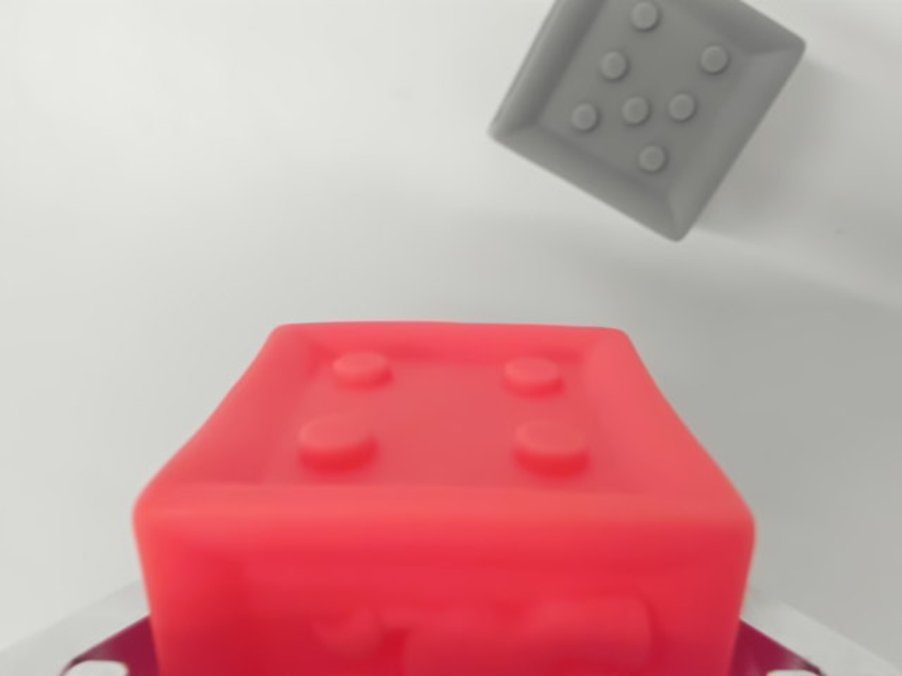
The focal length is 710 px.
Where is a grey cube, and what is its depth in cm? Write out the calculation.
Location: (637, 99)
Edges: (543, 27), (745, 142)
Size in pixels = √((745 − 543)² + (142 − 27)²) = 232 px
True size ≈ 5.7 cm
Distance = focal length × true size ÷ size in pixels = 710 × 5.7 ÷ 232 = 17.4 cm
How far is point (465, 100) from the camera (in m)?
0.22
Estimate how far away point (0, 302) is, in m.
0.24
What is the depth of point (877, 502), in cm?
26.1
